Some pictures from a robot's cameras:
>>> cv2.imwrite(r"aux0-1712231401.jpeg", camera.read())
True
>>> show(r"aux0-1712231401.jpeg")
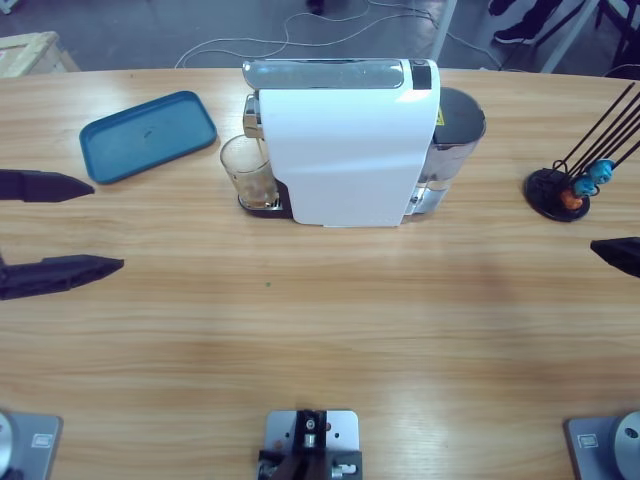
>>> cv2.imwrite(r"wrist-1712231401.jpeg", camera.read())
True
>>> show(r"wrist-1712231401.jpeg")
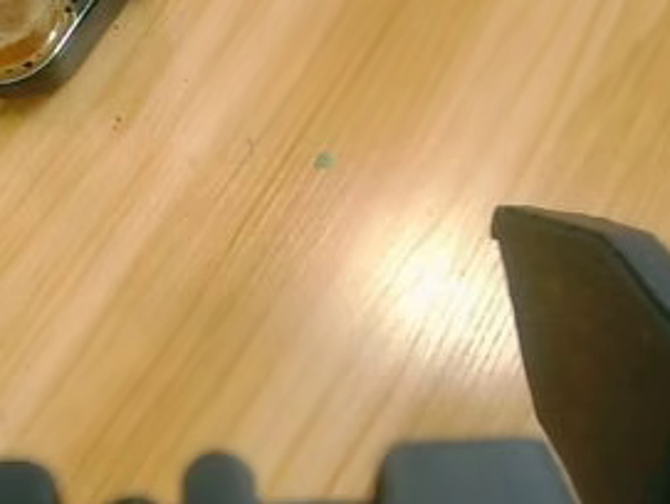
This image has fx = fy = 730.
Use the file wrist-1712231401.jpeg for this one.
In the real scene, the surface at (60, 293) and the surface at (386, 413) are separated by 5.6 inches, point to point.
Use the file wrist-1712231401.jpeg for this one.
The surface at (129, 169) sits 12.3 inches from the camera.
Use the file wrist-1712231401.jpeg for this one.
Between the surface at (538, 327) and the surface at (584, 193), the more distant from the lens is the surface at (584, 193).
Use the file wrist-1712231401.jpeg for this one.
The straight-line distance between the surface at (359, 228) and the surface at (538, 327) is 8.2 inches.
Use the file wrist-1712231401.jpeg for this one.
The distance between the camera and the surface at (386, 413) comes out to 11.7 inches.
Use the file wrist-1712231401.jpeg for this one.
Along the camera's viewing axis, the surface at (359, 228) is 12.6 inches out.
